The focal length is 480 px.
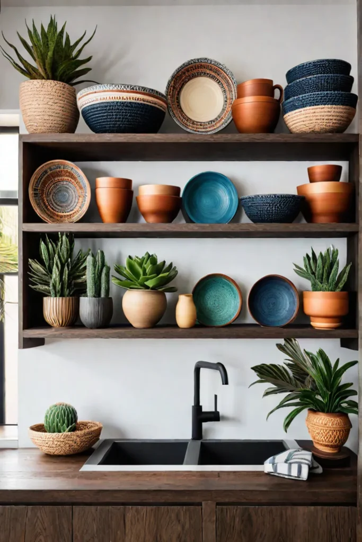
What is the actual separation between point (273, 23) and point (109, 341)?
5.20 feet

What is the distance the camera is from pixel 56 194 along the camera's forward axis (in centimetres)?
200

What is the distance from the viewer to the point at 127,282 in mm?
1900

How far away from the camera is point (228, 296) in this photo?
2.05 m

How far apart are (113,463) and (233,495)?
592mm

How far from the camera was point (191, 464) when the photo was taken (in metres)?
1.77

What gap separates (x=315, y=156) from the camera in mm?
2041

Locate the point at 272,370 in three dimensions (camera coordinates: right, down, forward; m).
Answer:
(0.37, 0.40, 1.91)

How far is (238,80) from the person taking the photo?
2.11 meters

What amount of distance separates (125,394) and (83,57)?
1.50m

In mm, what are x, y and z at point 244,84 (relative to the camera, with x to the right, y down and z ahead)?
(252, -746, 1905)

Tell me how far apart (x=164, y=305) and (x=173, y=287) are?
3.6 inches

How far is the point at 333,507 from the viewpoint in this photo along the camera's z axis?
61.5 inches

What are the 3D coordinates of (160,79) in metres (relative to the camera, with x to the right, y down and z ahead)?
(-0.09, -0.85, 2.12)

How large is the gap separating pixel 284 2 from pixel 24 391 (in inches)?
81.1

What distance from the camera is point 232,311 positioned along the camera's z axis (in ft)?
6.66

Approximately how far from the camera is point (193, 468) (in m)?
1.73

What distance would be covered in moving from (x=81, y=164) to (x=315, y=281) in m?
1.13
